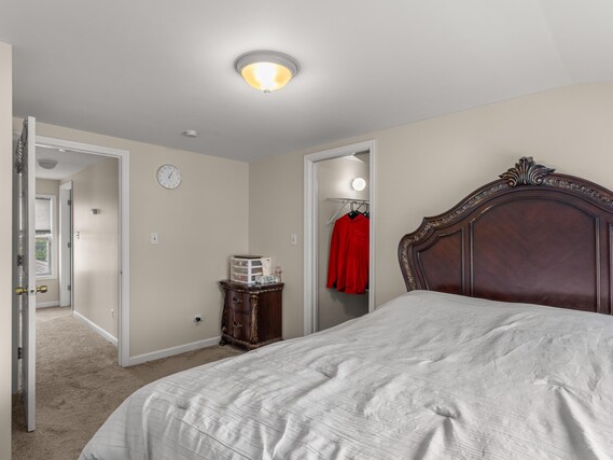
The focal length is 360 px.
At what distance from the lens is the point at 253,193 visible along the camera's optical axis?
14.4ft

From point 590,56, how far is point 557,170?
2.13 ft

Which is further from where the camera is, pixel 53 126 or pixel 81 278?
pixel 81 278

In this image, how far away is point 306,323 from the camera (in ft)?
12.2

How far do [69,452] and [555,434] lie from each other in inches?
98.4

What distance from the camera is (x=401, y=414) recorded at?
44.6 inches

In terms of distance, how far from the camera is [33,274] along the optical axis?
2232 millimetres

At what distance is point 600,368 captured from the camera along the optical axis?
1325mm

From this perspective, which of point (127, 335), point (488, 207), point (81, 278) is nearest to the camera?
point (488, 207)

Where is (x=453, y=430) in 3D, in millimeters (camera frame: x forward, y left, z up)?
(1027, -426, -581)

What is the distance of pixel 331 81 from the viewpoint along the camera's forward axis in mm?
2103

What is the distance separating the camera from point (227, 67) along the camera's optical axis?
6.41 ft

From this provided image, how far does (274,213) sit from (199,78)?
6.98 ft

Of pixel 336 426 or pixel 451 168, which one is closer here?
pixel 336 426

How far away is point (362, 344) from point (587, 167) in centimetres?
165

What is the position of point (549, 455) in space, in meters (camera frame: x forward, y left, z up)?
(0.92, -0.64, -0.59)

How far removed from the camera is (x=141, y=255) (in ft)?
11.9

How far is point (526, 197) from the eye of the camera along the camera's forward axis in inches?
83.7

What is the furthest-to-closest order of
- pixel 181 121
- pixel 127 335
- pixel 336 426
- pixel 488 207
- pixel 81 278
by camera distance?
pixel 81 278
pixel 127 335
pixel 181 121
pixel 488 207
pixel 336 426

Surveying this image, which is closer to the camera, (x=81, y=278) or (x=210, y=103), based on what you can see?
(x=210, y=103)

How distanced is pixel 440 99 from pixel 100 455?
256 centimetres

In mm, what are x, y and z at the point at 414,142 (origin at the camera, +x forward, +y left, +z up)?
(2824, -858, 693)

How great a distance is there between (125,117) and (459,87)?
95.8 inches
